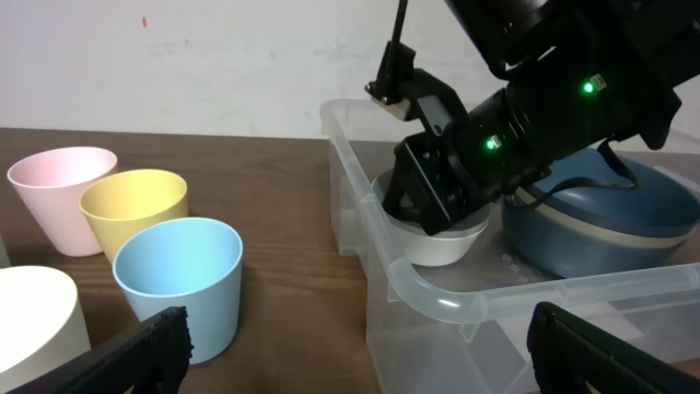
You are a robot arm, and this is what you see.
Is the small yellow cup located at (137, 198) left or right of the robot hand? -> left
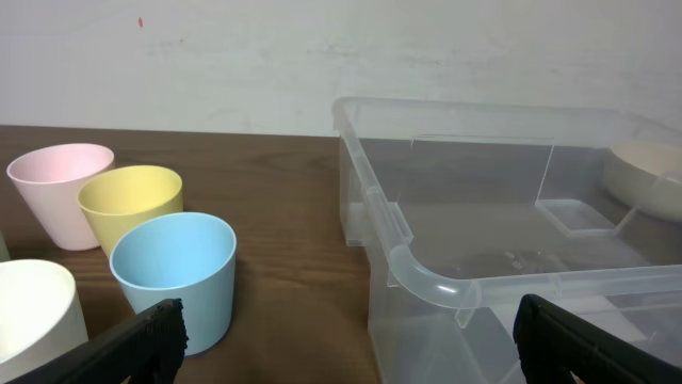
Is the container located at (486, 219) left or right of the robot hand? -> right
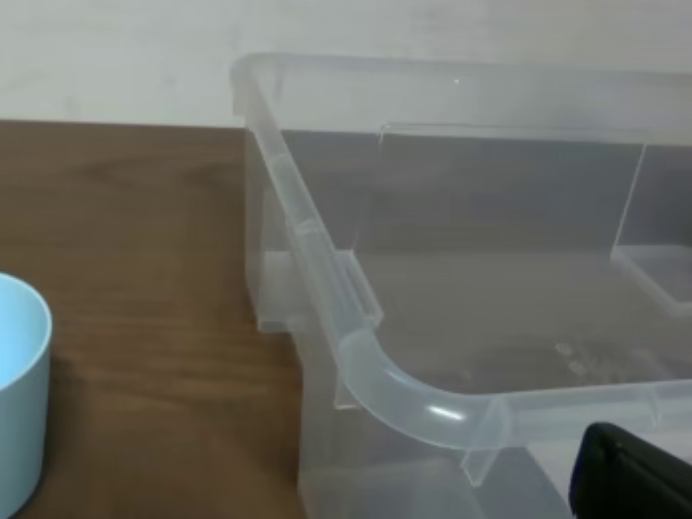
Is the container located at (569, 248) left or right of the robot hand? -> right
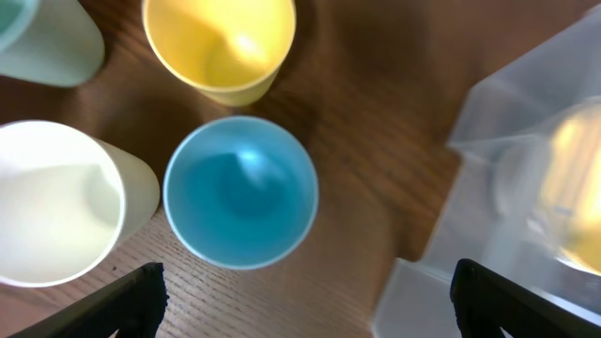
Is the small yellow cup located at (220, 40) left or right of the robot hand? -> left
